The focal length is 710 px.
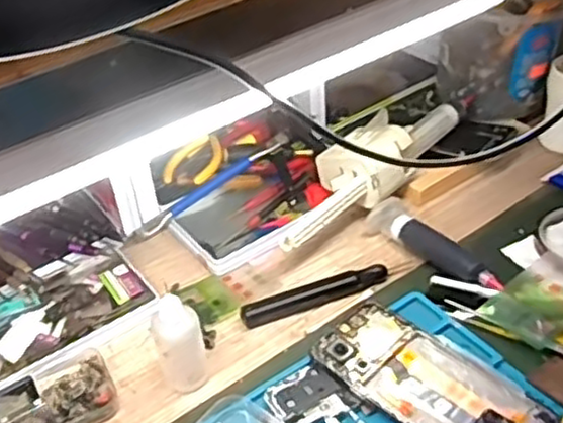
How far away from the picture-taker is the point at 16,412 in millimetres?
402

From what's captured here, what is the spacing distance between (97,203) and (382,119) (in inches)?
11.30

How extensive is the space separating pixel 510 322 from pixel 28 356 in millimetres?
369

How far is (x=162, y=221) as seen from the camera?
642 millimetres

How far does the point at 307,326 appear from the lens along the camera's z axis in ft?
1.840

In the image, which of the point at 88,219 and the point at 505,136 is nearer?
the point at 88,219

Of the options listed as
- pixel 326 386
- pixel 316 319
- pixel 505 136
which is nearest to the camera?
pixel 326 386

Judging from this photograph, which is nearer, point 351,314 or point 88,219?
point 351,314

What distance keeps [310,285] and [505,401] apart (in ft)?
0.565

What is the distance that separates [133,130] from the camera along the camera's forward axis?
0.355 meters

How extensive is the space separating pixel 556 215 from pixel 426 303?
162 millimetres

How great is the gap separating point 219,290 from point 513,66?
0.357 metres

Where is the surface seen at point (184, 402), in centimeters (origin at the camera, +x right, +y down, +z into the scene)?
(-7.1, 13.9, 51.0)

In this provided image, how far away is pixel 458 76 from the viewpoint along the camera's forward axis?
0.723 m

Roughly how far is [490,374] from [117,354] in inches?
10.92

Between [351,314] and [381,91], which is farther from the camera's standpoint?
[381,91]

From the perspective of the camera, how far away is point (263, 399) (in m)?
0.493

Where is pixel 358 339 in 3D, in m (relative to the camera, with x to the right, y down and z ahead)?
(0.056, 0.094, 0.523)

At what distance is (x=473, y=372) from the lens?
49.6 cm

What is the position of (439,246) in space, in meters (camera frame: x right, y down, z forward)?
(0.130, 0.030, 0.597)

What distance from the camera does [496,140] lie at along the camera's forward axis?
2.328 feet

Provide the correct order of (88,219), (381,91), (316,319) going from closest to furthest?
(316,319)
(88,219)
(381,91)

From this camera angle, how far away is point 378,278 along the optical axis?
58.8 centimetres
